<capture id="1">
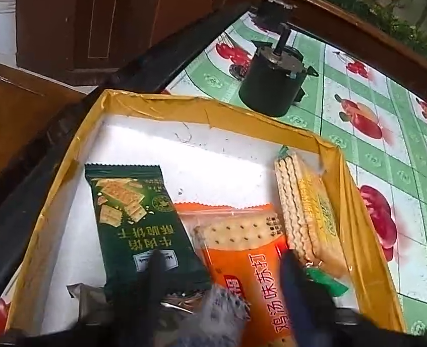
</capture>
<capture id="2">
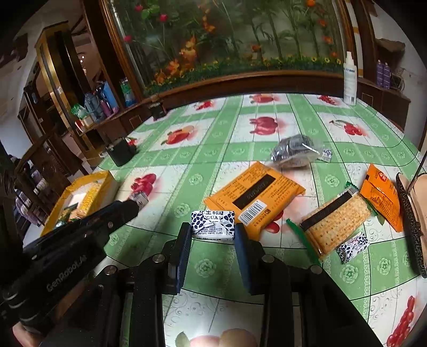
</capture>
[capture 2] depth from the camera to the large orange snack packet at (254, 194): 17.7 centimetres
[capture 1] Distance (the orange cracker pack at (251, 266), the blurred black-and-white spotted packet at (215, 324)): 4.2 centimetres
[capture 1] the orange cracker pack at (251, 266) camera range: 16.4 centimetres
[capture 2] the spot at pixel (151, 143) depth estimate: 41.0 centimetres
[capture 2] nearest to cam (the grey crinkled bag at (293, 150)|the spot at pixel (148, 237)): The grey crinkled bag at (293, 150)
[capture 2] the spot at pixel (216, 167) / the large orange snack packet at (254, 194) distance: 10.0 centimetres
